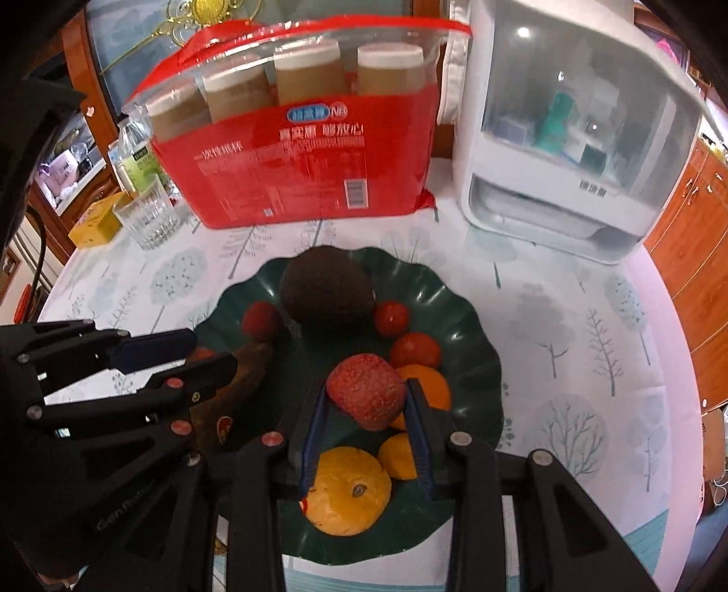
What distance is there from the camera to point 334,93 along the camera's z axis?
0.172m

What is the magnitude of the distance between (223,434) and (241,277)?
16.5 centimetres

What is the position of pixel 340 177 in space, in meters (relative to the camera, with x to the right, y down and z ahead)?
(-0.024, -0.131, 0.245)

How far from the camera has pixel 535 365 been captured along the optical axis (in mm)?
200

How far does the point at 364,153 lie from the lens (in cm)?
21.9

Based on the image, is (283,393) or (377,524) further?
(283,393)

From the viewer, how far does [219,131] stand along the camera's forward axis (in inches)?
7.12

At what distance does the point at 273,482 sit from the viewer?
0.211 ft

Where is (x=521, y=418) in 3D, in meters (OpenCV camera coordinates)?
(0.120, 0.081, 0.179)

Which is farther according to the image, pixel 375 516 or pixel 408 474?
pixel 408 474

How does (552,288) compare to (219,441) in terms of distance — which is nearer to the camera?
(219,441)

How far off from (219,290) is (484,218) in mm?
292

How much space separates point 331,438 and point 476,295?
0.173m

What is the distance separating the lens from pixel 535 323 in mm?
221

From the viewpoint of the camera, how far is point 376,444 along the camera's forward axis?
173 millimetres

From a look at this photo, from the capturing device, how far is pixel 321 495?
11.6 centimetres

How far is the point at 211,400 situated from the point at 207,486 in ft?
0.366

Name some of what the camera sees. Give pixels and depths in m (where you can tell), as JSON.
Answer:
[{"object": "rough red lychee", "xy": [366, 392], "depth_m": 0.100}, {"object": "dark avocado", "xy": [326, 285], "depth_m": 0.184}, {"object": "white appliance", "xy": [578, 137]}, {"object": "dark green scalloped plate", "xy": [460, 314], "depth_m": 0.204}, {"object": "glass", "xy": [148, 219]}]
